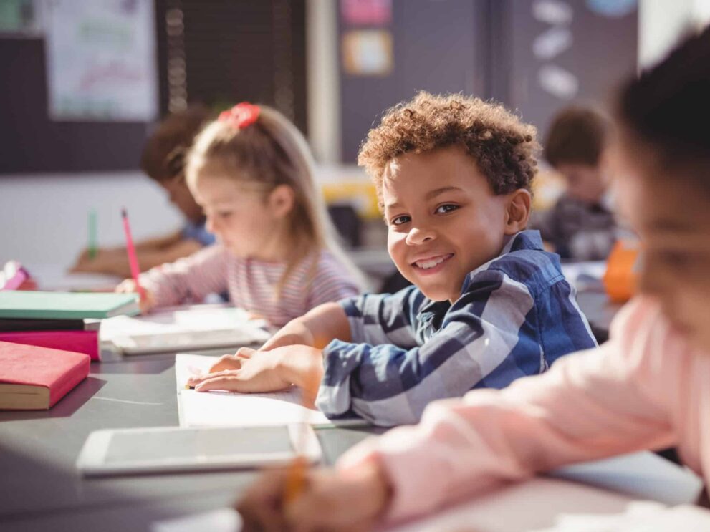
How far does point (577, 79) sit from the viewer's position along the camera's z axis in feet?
16.0

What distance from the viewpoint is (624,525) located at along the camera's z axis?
565mm

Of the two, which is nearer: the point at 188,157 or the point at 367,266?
the point at 188,157

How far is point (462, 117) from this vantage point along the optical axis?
41.8 inches

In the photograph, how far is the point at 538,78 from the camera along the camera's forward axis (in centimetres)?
480

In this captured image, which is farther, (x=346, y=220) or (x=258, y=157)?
(x=346, y=220)

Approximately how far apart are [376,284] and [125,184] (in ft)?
6.26

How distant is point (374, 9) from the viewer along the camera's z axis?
450 centimetres

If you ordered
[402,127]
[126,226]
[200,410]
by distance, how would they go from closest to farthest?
[200,410]
[402,127]
[126,226]

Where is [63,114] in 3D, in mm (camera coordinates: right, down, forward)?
(-1474, -768, 4012)

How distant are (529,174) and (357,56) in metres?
3.55

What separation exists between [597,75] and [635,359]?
4.64 m

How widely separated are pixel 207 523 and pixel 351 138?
4065 mm

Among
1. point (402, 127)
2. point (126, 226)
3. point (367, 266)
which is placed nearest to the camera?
point (402, 127)

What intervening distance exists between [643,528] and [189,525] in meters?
0.33

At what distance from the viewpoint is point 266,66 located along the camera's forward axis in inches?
178

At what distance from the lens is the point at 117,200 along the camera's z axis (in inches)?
164

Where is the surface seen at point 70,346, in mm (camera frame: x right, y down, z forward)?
(-436, 124, 1217)

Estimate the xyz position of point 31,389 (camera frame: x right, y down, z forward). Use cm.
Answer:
(-39, 15, 96)

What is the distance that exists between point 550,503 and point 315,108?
4.21 meters

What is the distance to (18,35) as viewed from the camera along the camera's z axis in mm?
3841

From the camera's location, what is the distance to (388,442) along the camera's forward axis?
2.00 ft
